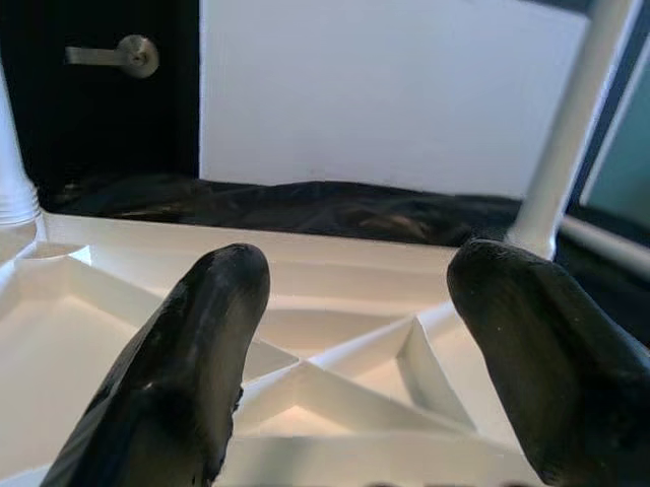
Query: i need the depth for the spot at pixel [592, 74]
(a) 20.1 centimetres
(b) 35.3 centimetres
Result: b
Query: What's the camera's distance to the spot at pixel [75, 196]?
(a) 45.2 centimetres
(b) 155.8 centimetres
(c) 83.9 centimetres
Result: a
Query: What's the camera's distance to the spot at pixel [178, 287]?
(a) 7.4 centimetres
(b) 4.7 centimetres
Result: a
